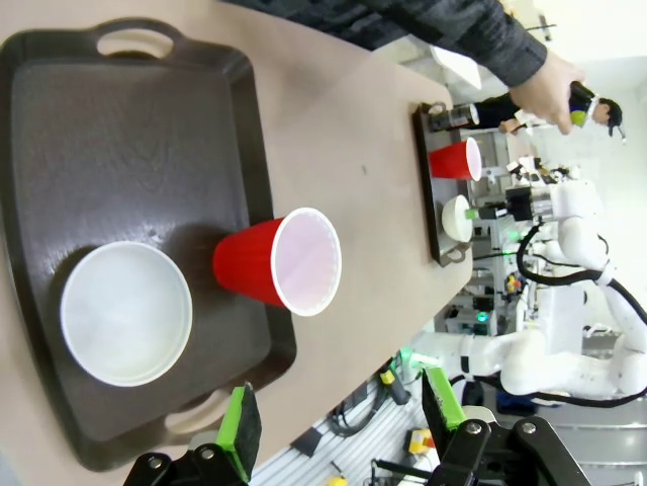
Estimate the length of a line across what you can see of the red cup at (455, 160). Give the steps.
Physical size ~ 8.5 cm
Endpoints: (451, 144), (460, 180)
Apparent size = sqrt((460 - 451)**2 + (180 - 144)**2) = 37 px
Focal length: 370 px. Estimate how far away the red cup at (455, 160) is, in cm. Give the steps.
Depth = focal length * physical size / apparent size = 370 * 8.5 / 37 = 85.0 cm
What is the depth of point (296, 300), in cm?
34.9
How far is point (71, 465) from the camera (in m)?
0.232
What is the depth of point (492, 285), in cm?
267.9
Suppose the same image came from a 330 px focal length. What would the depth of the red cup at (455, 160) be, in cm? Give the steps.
Depth = focal length * physical size / apparent size = 330 * 8.5 / 37 = 75.8 cm
